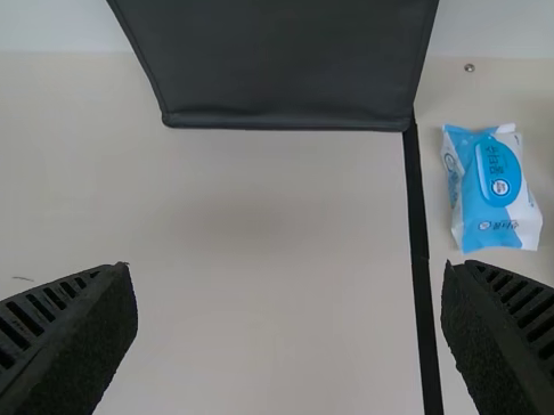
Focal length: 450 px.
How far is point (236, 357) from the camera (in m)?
0.428
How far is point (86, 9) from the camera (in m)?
0.535
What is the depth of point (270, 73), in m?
0.469
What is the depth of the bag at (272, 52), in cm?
45.2
